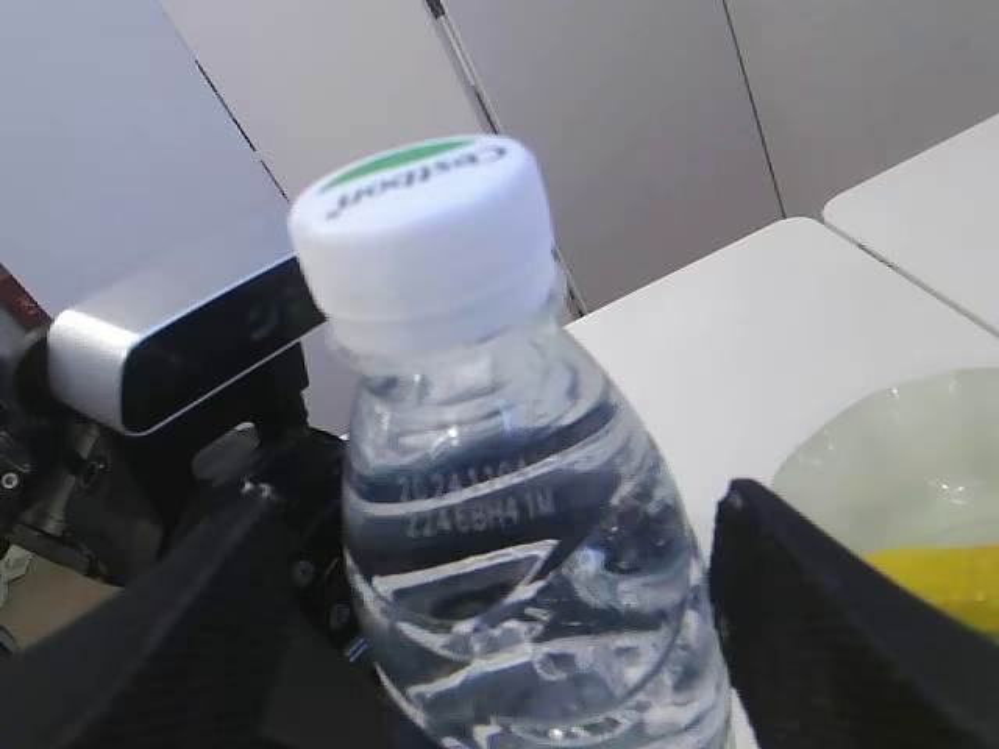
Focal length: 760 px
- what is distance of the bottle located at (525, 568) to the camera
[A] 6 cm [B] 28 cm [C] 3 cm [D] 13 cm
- D
